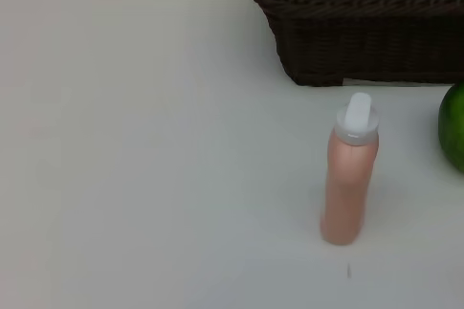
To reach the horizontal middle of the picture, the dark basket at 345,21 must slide left.
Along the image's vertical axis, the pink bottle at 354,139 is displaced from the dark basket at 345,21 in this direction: down.
